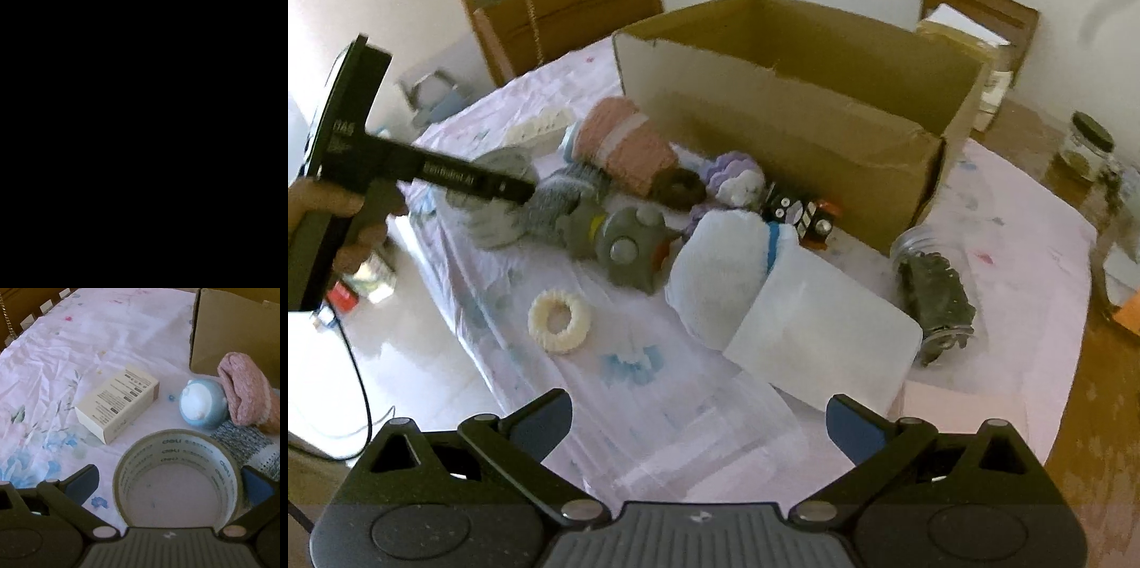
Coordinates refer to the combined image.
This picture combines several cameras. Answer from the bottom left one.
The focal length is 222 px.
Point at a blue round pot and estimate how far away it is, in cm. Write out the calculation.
Location: (202, 404)
Endpoints: (203, 378), (203, 428)
Span in pixels = 428 - 378 = 50 px
Actual span ≈ 4.4 cm
Depth = focal length * actual span / span in pixels = 222 * 4.4 / 50 = 19.5 cm
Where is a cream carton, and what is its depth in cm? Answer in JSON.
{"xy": [118, 404], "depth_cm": 19.5}
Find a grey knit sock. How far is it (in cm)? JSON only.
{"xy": [249, 446], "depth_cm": 16.0}
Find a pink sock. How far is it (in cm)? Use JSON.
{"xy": [249, 395], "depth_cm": 16.7}
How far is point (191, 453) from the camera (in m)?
0.169
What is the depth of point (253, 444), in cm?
15.9
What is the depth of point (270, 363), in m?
0.225
